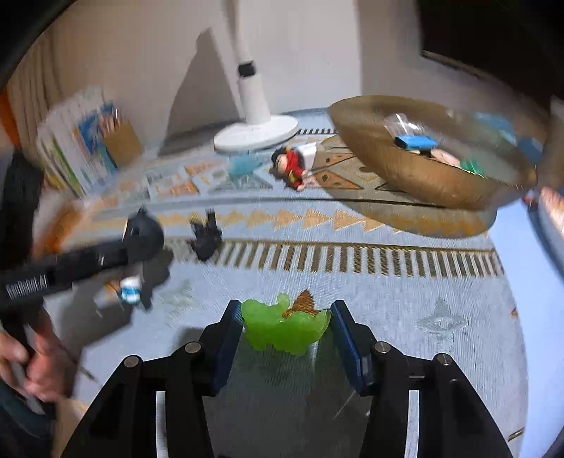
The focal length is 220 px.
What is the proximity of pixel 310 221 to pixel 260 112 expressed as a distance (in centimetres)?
28.4

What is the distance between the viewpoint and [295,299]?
0.146 meters

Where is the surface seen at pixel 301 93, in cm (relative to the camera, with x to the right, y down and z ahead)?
(3.4, -32.3, 36.2)

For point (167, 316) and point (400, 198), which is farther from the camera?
point (400, 198)

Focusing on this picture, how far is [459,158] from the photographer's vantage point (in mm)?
231

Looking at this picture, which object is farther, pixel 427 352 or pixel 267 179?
pixel 267 179

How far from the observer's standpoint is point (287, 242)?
0.181 metres

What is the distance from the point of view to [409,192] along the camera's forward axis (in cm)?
17.0

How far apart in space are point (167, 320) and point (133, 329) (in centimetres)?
4.0

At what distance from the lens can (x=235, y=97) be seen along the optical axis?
38.8cm

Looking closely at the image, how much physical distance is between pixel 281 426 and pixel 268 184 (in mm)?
233

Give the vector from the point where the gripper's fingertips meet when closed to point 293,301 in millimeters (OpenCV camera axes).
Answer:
(5, -2, 16)

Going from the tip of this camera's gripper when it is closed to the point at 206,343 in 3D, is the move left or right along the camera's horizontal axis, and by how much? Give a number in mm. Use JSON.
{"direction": "left", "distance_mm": 33}

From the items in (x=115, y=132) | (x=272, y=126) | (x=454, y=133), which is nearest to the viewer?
(x=454, y=133)

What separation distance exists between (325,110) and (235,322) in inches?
17.60

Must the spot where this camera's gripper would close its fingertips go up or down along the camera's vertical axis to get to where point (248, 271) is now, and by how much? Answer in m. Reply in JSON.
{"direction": "up", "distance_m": 0.020}

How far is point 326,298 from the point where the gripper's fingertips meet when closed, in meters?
0.031

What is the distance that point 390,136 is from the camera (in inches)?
10.52

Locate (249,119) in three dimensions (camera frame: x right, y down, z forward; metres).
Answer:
(-0.066, -0.249, 0.357)

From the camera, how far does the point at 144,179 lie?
1.123 feet

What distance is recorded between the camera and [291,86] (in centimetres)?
35.3

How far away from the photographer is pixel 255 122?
35.9 cm

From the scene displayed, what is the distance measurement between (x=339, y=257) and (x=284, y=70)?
0.403 m

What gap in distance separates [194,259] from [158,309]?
0.056 m

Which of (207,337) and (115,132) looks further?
(115,132)

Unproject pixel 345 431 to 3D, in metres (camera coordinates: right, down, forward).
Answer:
(0.034, 0.100, 0.085)

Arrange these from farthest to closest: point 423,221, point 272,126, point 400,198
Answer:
point 272,126 → point 400,198 → point 423,221
